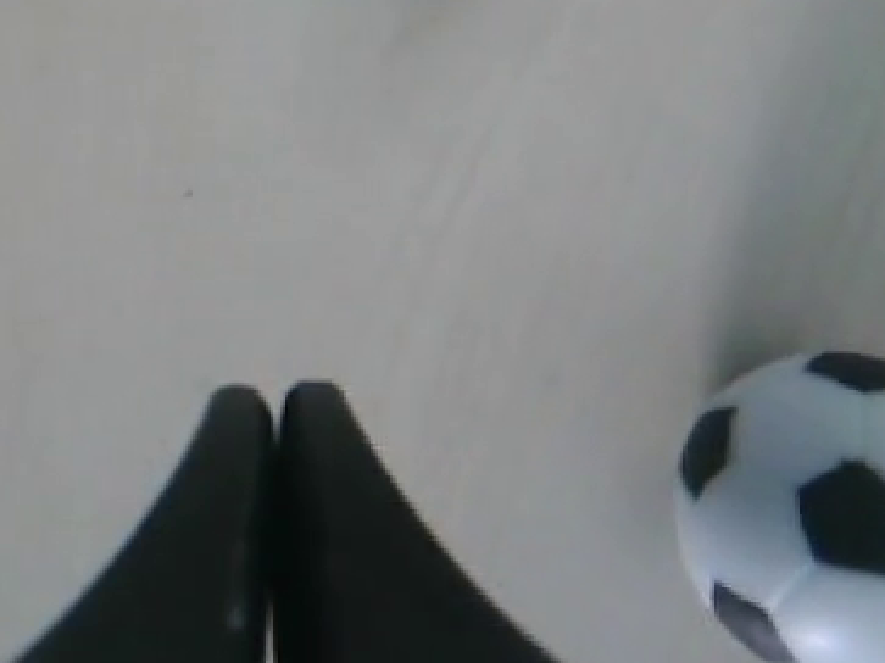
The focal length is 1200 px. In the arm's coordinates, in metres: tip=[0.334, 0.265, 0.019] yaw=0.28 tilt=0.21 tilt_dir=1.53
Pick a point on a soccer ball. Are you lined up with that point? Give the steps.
Soccer ball: at (854, 522)
Spot straight below the gripper: (267, 383)
Offset right in the picture: about 0.056 m
Offset up in the picture: about -0.004 m
Picture right, in the arm's axes = (cos(yaw), sin(yaw)) = (cos(0.28), sin(0.28)) = (0.961, 0.276)
Picture up, in the arm's axes = (-sin(yaw), cos(yaw)) = (-0.276, 0.961)
Move = offset right * picture right + offset up * picture up = 0.056 * (0.961, 0.276) + (-0.004) * (-0.276, 0.961) = (0.055, 0.012) m
New position = tip + move = (0.334, 0.265) + (0.055, 0.012) = (0.389, 0.277) m
Length of the move = sqrt(0.055^2 + 0.012^2) = 0.056 m
Lined up (within 0.02 m)? 0.056 >= 0.02, so no
